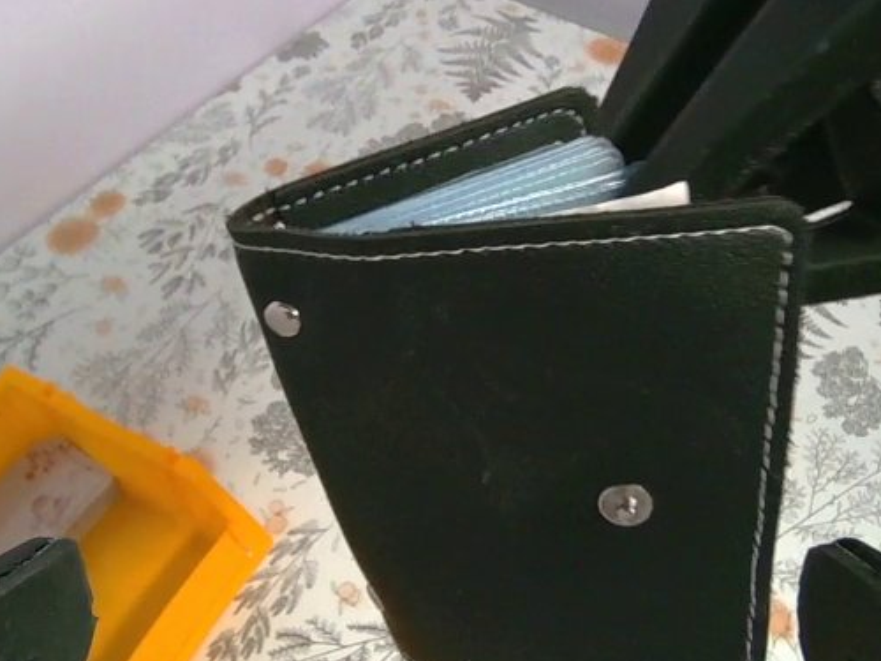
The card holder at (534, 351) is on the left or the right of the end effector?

right

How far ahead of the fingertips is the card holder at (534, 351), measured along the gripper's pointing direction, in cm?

3.1 cm

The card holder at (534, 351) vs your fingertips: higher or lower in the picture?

higher

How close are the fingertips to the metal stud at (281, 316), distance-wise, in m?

0.050 m

